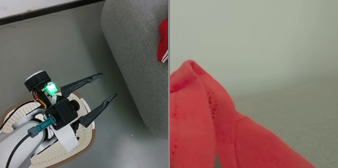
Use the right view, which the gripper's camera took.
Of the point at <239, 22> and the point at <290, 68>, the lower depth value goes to the point at <239, 22>.
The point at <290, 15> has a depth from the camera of 0.762 metres.
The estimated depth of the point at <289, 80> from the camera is 0.879 metres.
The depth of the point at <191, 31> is 0.617 metres.
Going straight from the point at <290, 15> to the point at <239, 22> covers 0.160 metres.
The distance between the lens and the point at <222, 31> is 0.665 metres.
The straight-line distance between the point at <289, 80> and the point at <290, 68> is 0.046 metres.
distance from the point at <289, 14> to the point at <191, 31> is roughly 0.289 metres
